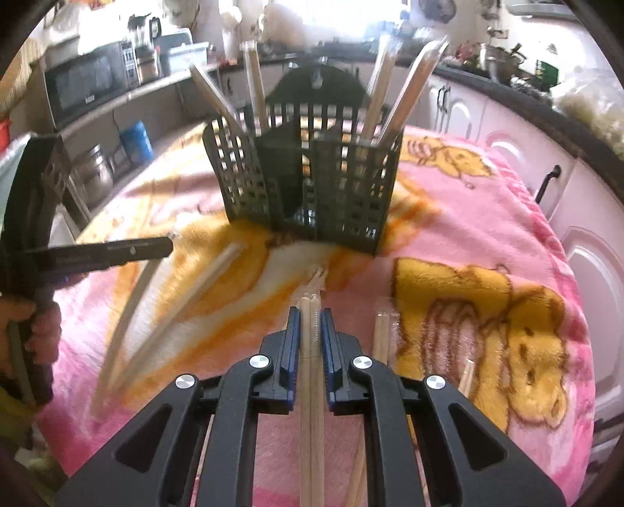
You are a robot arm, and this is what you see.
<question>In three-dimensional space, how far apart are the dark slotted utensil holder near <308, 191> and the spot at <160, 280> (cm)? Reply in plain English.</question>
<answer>My estimate is 17.4 centimeters.</answer>
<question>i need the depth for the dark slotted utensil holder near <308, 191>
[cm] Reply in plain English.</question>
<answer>Looks like 19.7 centimeters.</answer>
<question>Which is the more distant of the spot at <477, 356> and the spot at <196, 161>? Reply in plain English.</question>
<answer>The more distant is the spot at <196, 161>.</answer>
